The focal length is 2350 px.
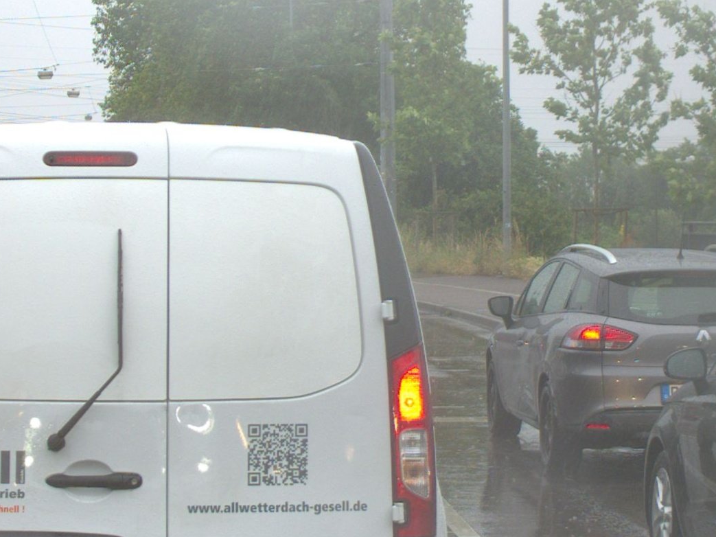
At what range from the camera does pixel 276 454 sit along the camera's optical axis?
579cm

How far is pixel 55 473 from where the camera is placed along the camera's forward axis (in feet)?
18.9

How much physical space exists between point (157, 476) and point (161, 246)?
22.1 inches

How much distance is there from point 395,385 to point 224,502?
20.2 inches

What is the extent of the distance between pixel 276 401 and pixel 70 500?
22.0 inches

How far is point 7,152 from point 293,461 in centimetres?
104

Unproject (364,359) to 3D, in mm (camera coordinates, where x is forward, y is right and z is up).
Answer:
(5817, 16, -223)

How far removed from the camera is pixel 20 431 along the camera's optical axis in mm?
5736

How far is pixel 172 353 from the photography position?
19.0 feet

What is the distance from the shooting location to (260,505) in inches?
228

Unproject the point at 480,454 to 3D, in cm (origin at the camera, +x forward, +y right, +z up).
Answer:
(587, 30, -46)

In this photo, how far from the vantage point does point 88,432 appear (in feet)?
18.8

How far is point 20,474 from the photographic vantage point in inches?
225

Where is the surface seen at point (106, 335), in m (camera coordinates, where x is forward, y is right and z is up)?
(5.77, -0.62, -0.16)

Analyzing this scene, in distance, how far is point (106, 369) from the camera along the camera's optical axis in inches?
226

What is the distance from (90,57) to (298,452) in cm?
109

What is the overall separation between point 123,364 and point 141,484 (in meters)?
0.29

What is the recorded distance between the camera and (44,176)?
228 inches
